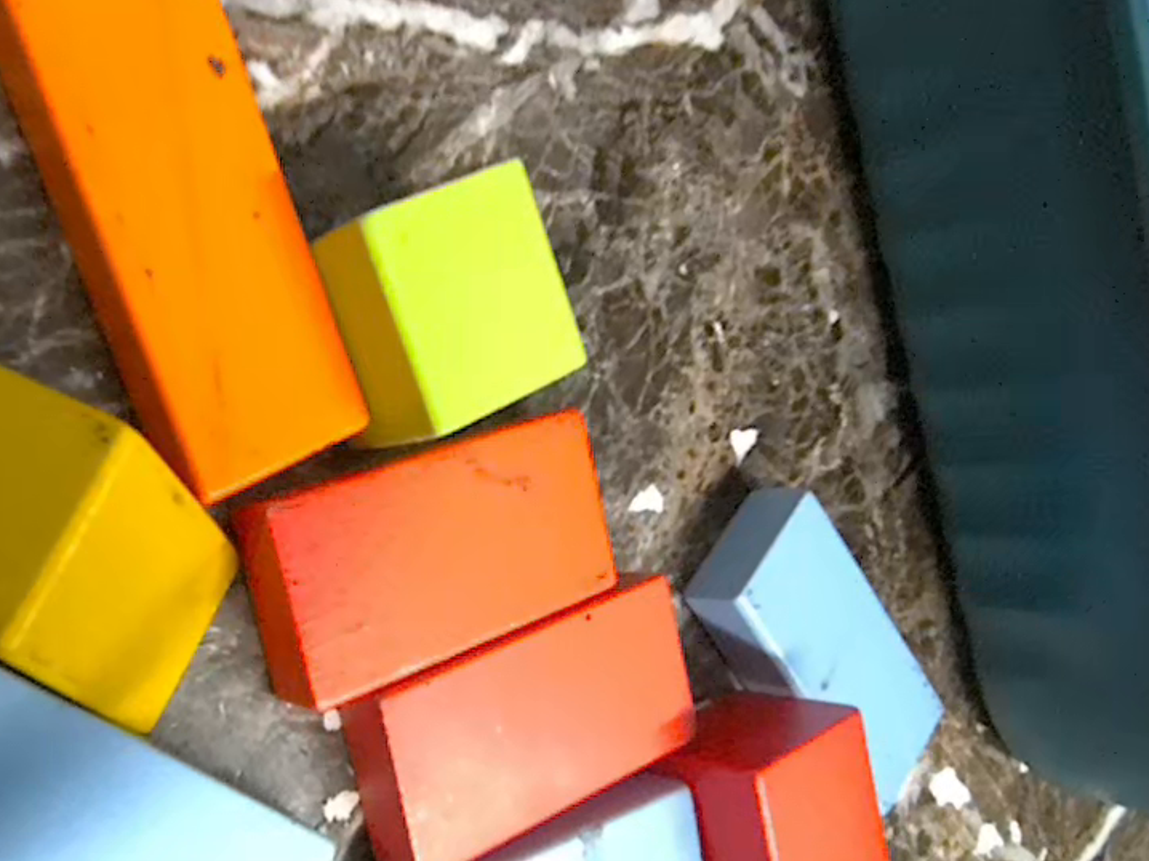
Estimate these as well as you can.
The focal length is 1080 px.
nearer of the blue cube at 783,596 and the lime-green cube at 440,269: lime-green cube
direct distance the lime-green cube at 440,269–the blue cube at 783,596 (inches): 3.8
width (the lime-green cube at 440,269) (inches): 1.3
